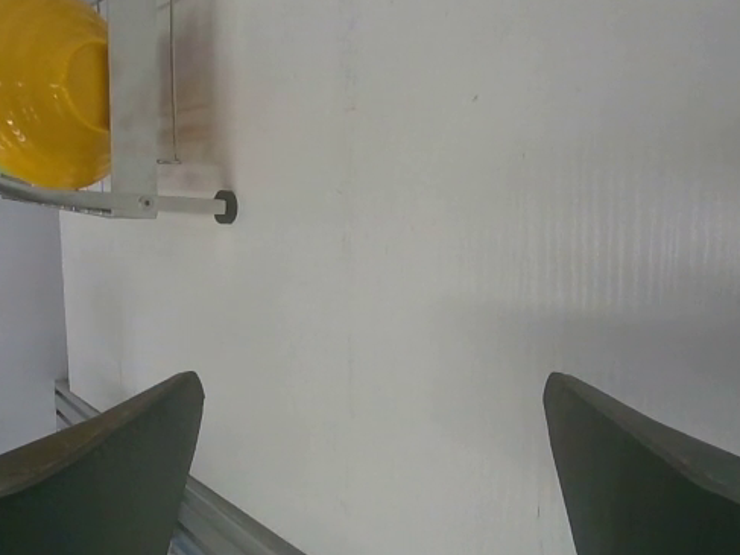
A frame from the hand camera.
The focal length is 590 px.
[request] The yellow bowl near 29,46 closer than 80cm to the fingertips?
A: Yes
B: No
[reply] A: Yes
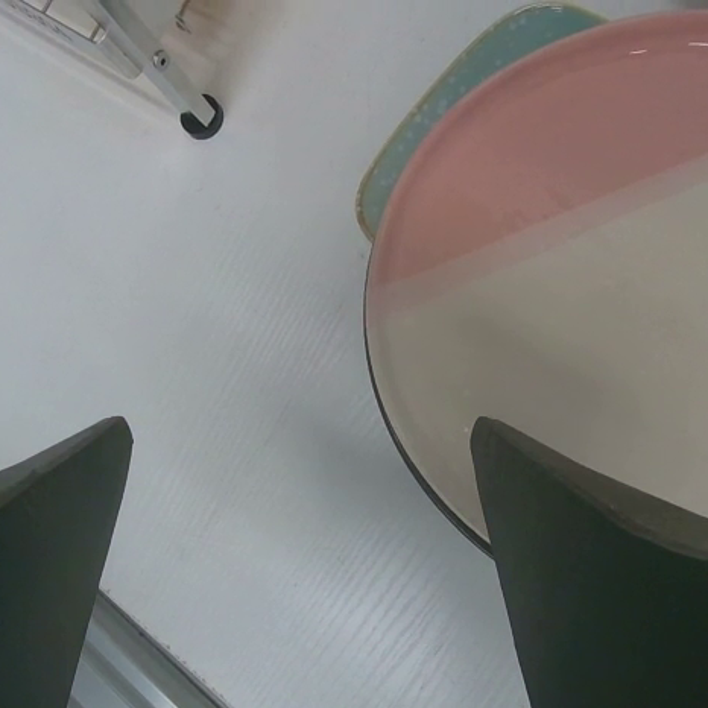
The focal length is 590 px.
[request] The pink plate near 578,265 closer than 6.3cm to the fingertips?
A: Yes
B: No
[reply] B: No
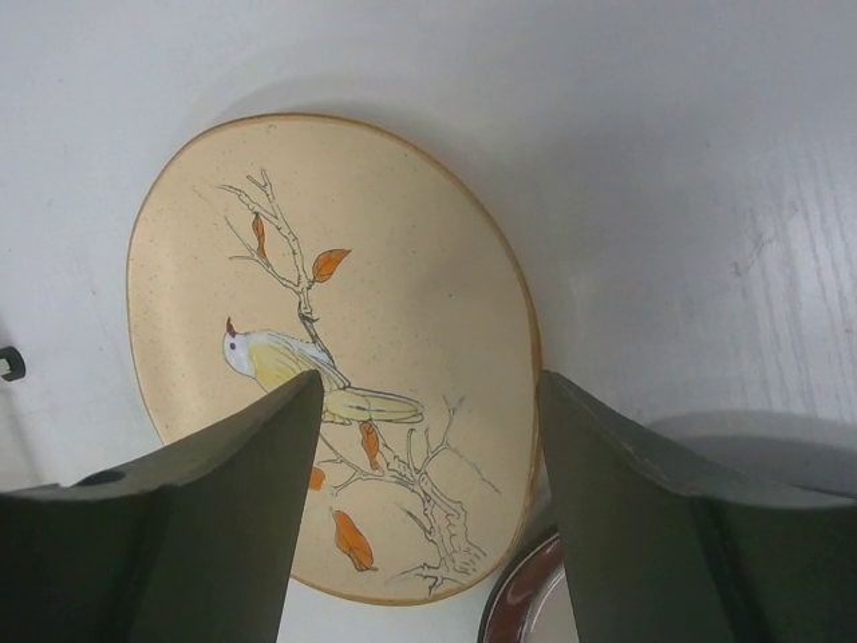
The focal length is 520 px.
[request] The plate near 301,241 closer than 5cm to the fingertips?
A: Yes
B: No
[reply] B: No
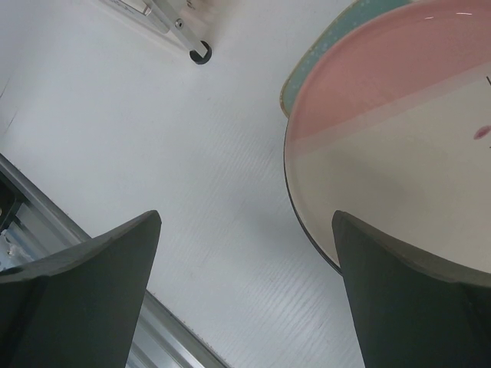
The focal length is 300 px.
[request] The pale teal dish near 362,15 closer than 40cm to the fingertips?
A: Yes
B: No
[reply] A: Yes
